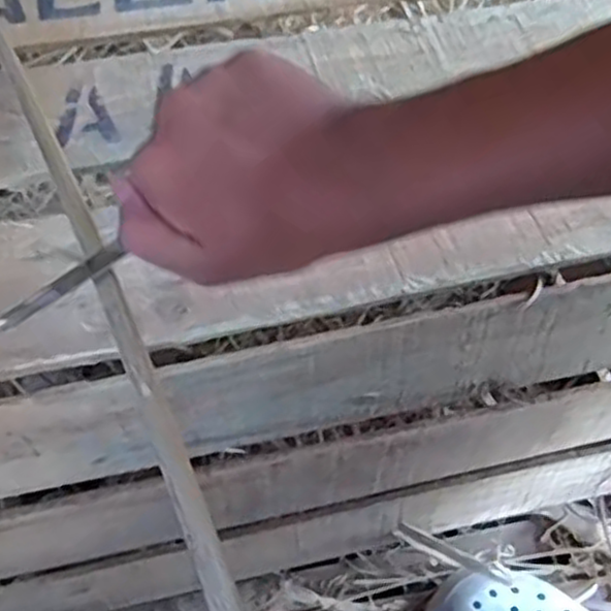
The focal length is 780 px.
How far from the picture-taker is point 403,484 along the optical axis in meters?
0.564

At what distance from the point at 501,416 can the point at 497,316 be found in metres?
0.118

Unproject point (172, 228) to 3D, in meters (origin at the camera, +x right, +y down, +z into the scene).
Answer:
(-0.055, -0.031, 0.331)

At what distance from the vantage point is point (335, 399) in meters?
0.446

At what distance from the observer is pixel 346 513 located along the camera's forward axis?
0.610m

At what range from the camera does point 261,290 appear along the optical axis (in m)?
0.396

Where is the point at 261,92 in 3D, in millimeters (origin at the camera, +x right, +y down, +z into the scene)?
(-18, -85, 329)

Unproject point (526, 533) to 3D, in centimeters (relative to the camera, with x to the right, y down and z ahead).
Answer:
(20.7, 21.4, 71.2)

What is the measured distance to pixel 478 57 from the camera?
0.505 meters

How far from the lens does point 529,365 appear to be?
0.467 m

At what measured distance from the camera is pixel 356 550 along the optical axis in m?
0.670

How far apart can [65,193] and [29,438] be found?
0.415ft

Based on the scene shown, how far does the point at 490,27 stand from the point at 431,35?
0.130 feet

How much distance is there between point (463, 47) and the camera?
0.508 m

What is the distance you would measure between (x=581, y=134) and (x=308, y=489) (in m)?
0.315

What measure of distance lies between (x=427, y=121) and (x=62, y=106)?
248mm

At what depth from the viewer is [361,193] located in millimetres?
317
